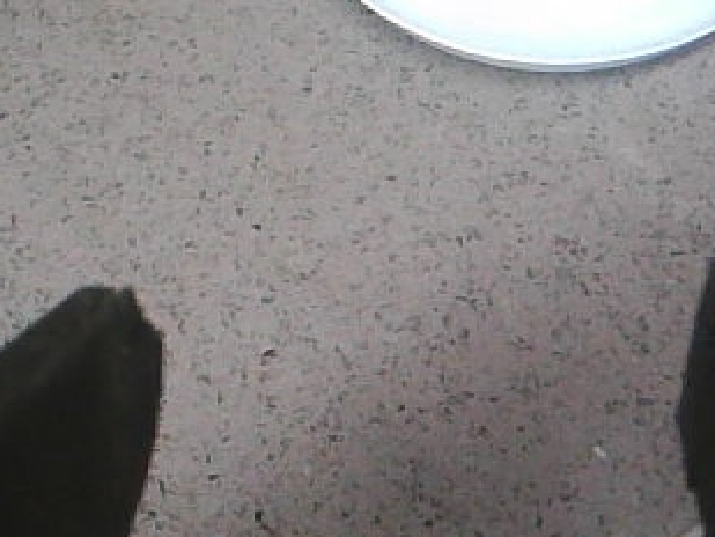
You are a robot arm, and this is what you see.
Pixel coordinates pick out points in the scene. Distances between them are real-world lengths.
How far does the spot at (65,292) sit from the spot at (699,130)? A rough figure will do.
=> Approx. 7 inches
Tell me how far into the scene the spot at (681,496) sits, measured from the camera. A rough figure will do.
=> Approx. 12 inches
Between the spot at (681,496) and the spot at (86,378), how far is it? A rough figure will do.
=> Approx. 9 inches
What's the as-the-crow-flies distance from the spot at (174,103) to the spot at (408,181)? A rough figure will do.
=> Approx. 3 inches
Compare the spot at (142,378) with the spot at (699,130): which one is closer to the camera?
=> The spot at (142,378)
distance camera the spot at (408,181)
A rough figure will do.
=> Approx. 13 inches
